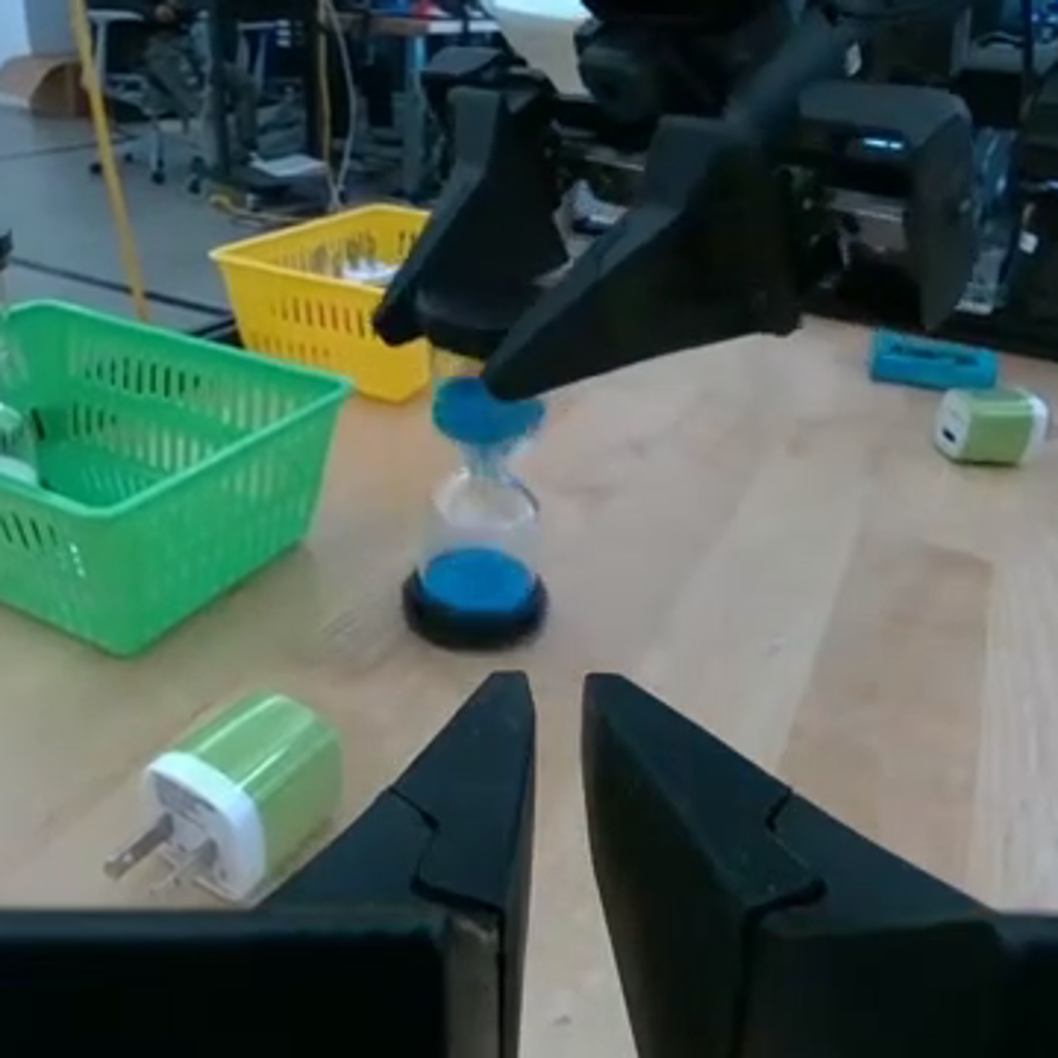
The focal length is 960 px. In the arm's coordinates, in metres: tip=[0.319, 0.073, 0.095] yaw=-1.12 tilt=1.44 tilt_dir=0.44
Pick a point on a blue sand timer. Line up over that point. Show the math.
Blue sand timer: pixel (477, 530)
Going straight down, the gripper lands: below the image
Gap right in the image ≈ -0.002 m
Gap up in the image ≈ 0.163 m
Image right, in the arm's axes = (cos(yaw), sin(yaw)) = (cos(-1.12), sin(-1.12)) = (0.436, -0.900)
Image up, in the arm's axes = (-sin(yaw), cos(yaw)) = (0.900, 0.436)
Move = gap right × image right + gap up × image up = -0.002 × (0.436, -0.900) + 0.163 × (0.900, 0.436) = (0.146, 0.073) m
New position = tip + move = (0.319, 0.073) + (0.146, 0.073) = (0.465, 0.146) m
Length of the move = √(0.146² + 0.073²) = 0.163 m
Already lined up (within 0.02 m)? 0.163 ≥ 0.02, so no
